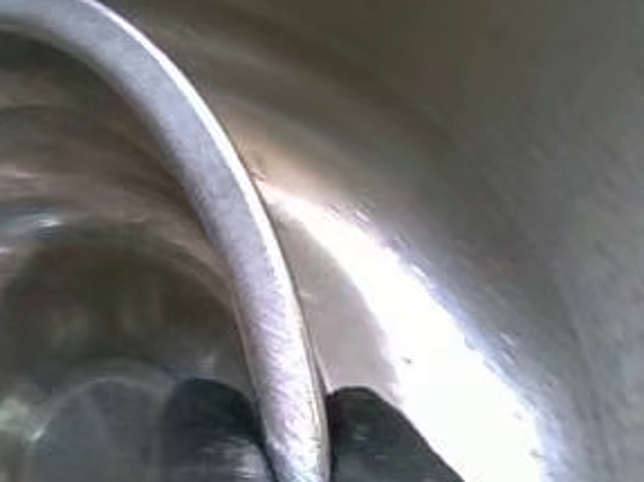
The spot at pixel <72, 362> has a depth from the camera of 14.7 centimeters.
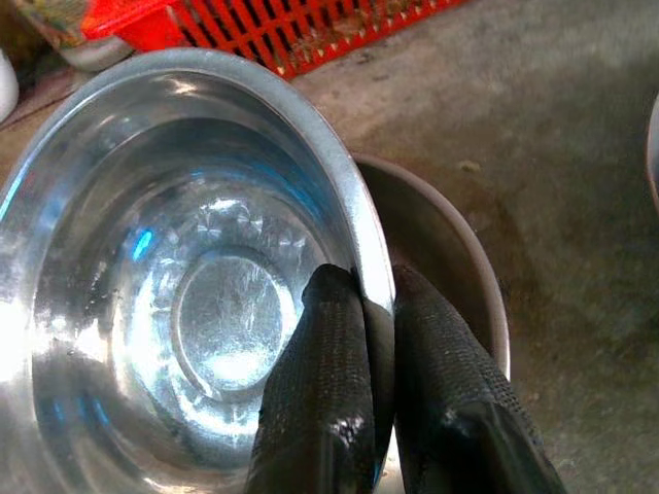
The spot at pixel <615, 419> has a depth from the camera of 13.4 centimeters.
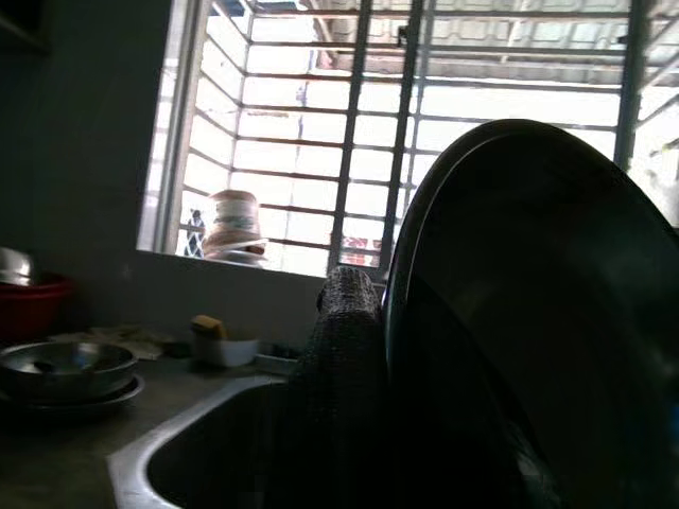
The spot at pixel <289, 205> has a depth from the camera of 112.6 centimeters.
